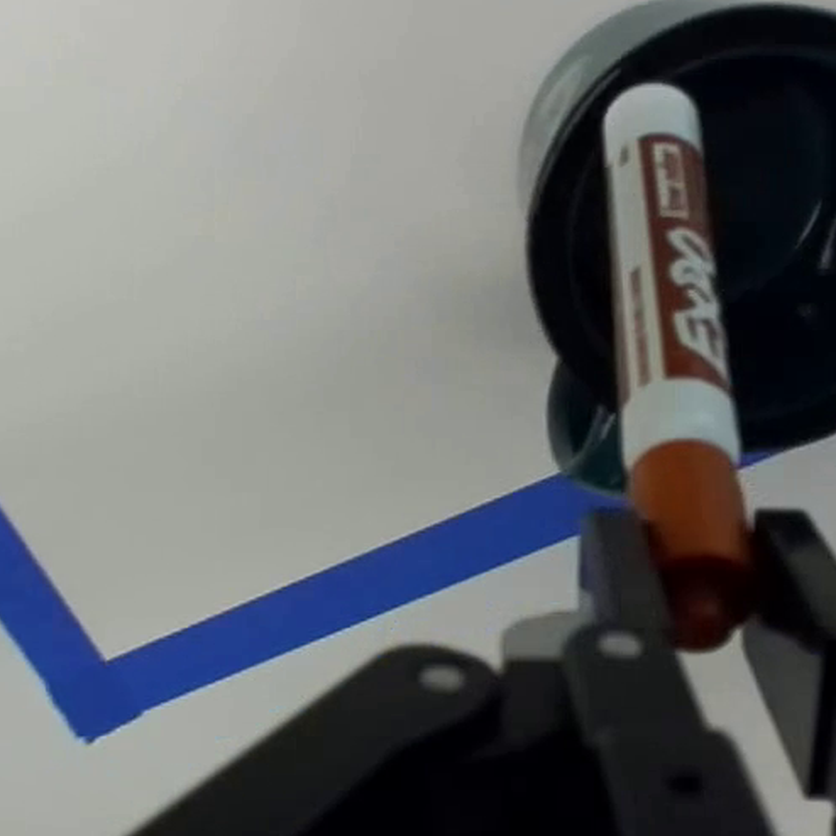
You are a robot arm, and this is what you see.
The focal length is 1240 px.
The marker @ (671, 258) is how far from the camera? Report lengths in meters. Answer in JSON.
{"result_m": 0.214}
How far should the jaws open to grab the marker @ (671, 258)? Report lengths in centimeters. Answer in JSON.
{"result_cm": 1.8}
